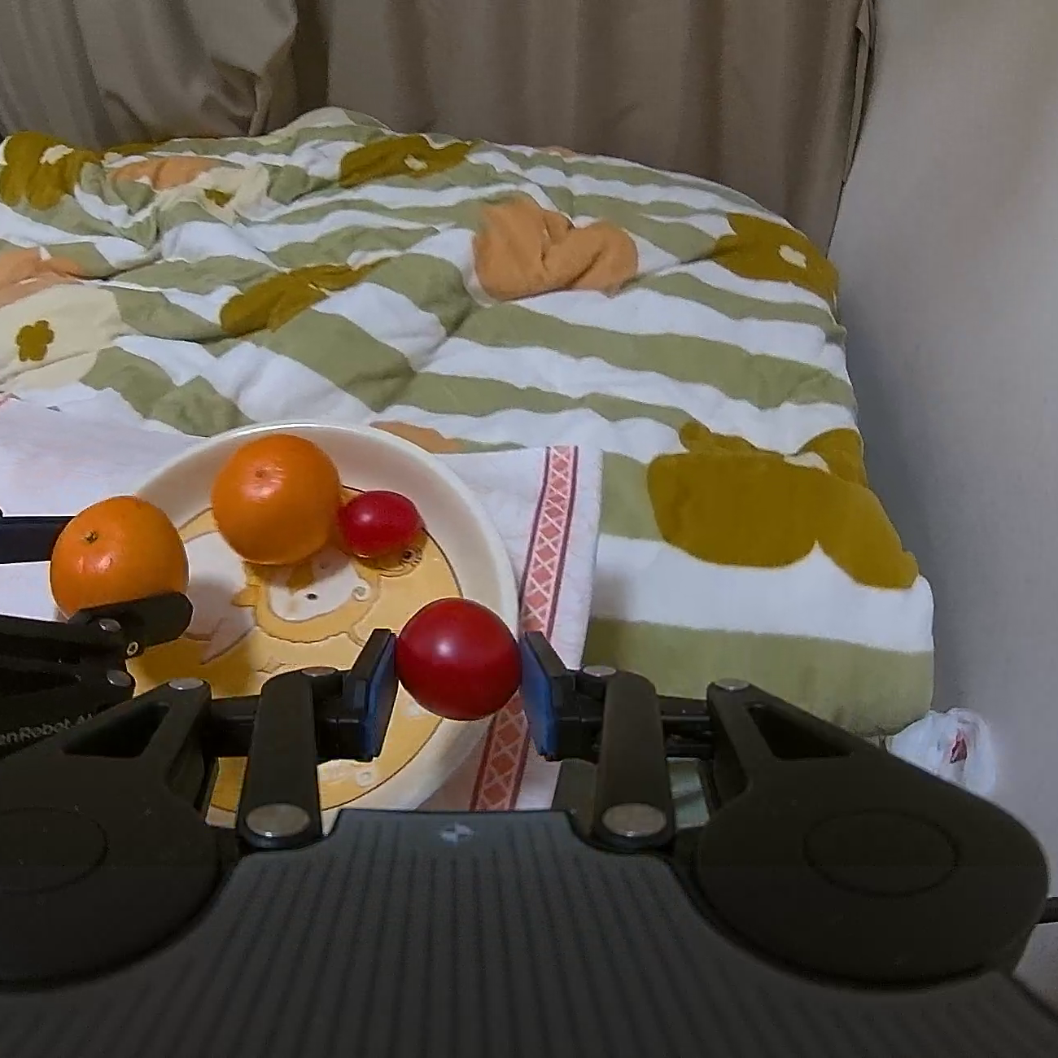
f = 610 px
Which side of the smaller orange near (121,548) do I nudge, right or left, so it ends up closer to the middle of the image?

Left

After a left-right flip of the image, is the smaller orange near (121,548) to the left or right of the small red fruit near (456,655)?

Right

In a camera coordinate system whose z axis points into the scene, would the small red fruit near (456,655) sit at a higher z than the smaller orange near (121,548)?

No

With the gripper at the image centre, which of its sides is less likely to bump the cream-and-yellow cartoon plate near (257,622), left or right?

Right

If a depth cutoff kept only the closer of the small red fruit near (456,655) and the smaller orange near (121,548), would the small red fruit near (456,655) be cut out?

No

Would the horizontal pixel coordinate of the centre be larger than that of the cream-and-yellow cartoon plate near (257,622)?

Yes

